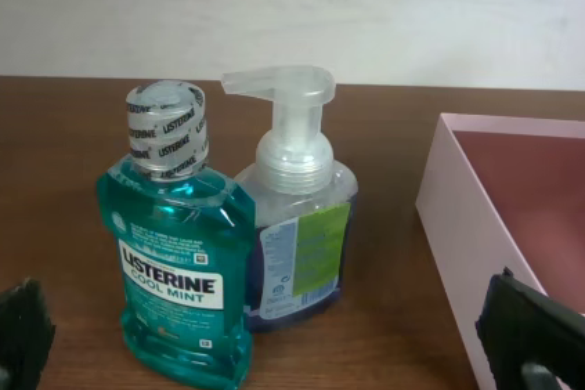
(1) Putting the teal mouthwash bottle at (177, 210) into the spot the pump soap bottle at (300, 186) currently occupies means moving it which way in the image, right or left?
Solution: right
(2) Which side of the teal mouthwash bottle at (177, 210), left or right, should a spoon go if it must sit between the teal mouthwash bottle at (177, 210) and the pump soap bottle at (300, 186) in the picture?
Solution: right
